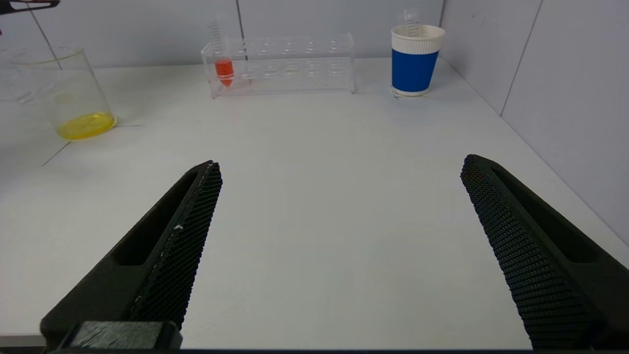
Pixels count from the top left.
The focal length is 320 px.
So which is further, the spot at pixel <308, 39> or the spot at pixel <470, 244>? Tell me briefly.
The spot at pixel <308, 39>.
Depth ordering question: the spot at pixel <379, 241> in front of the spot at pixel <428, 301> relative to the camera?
No
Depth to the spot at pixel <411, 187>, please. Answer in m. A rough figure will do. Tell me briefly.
0.33 m, roughly.
